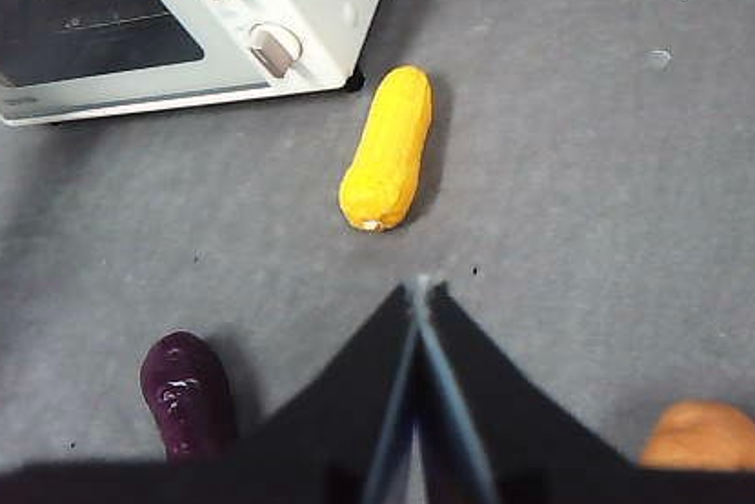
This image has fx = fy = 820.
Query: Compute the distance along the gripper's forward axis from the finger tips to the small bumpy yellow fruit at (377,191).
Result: ~33.7 centimeters
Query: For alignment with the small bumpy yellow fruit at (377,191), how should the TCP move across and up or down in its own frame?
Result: 2.8 centimeters left, 13.4 centimeters down
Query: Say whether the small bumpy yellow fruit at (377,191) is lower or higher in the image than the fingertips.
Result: higher
